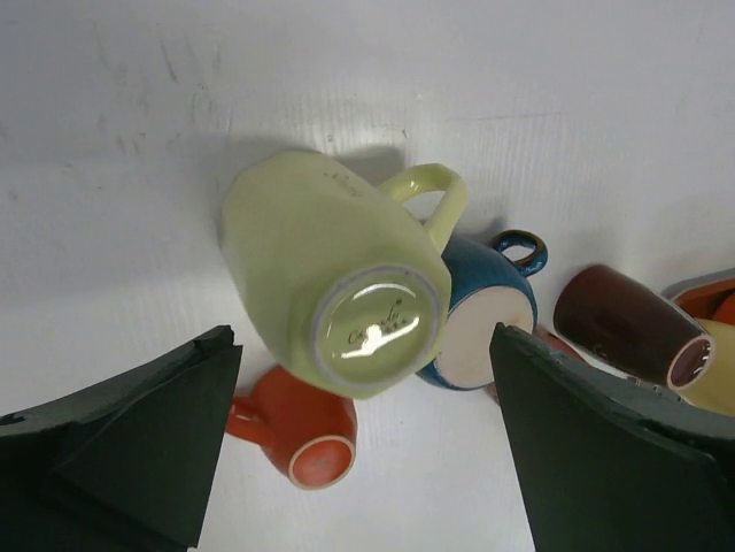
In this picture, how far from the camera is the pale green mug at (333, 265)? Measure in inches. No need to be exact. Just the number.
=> 6
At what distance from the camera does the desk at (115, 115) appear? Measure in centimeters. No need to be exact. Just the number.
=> 19
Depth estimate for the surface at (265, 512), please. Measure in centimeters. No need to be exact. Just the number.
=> 32
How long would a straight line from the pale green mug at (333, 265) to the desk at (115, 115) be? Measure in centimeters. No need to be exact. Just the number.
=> 13
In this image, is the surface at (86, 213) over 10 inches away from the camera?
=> no
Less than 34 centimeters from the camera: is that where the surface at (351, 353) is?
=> yes
